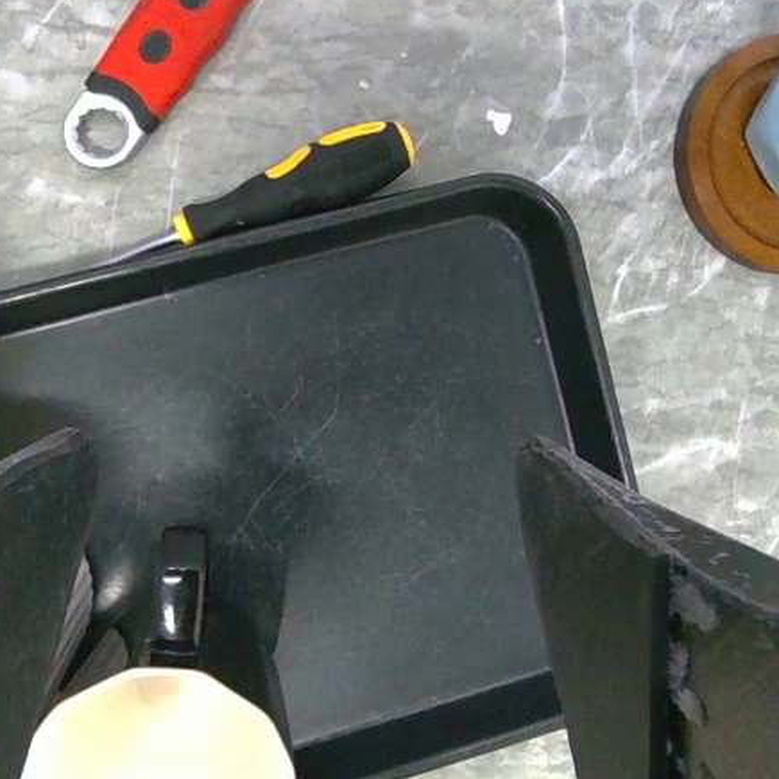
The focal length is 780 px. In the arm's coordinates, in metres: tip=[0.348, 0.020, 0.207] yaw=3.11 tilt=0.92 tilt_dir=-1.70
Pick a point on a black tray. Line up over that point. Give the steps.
Black tray: at (307, 373)
Where the gripper would land: (268, 407)
Offset right in the image ≈ 0.017 m
Offset up in the image ≈ 0.015 m
Image right, in the arm's axes = (cos(yaw), sin(yaw)) = (cos(3.11), sin(3.11)) = (-1.000, 0.032)
Image up, in the arm's axes = (-sin(yaw), cos(yaw)) = (-0.032, -1.000)
Move = offset right × image right + offset up × image up = 0.017 × (-1.000, 0.032) + 0.015 × (-0.032, -1.000) = (-0.017, -0.014) m
Target = tip + move = (0.348, 0.020) + (-0.017, -0.014) = (0.331, 0.006) m
Distance to move = √((-0.017)² + (-0.014)²) = 0.022 m
Already lined up (within 0.02 m)? 0.022 ≥ 0.02, so no
